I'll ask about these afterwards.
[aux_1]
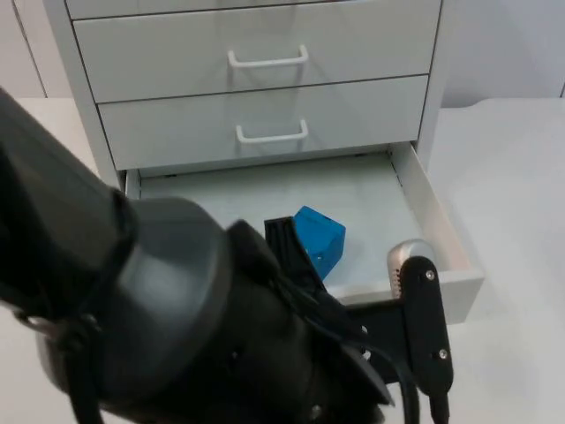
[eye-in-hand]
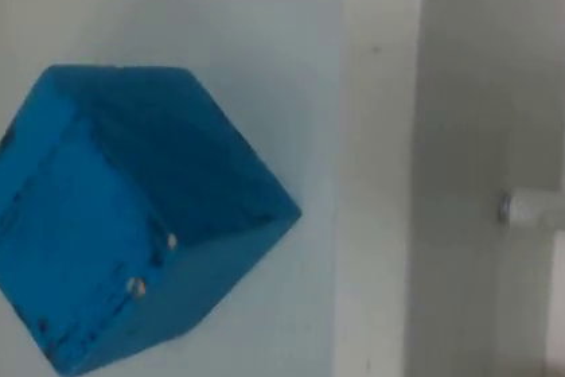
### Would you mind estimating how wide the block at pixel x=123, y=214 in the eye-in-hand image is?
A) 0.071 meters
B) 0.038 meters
A)

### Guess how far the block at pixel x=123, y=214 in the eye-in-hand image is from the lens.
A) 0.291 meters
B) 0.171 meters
B)

